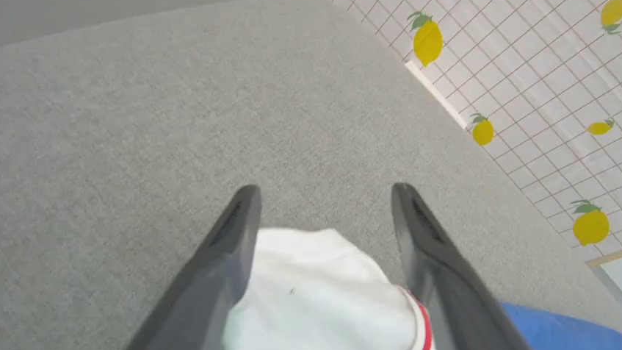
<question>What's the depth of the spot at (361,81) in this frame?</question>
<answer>around 35.9 centimetres</answer>
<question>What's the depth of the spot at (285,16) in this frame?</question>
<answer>around 37.3 centimetres</answer>
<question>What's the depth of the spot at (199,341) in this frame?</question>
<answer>around 6.6 centimetres</answer>
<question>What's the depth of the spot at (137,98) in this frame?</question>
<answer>around 23.2 centimetres</answer>
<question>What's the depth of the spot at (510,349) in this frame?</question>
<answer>around 6.1 centimetres</answer>
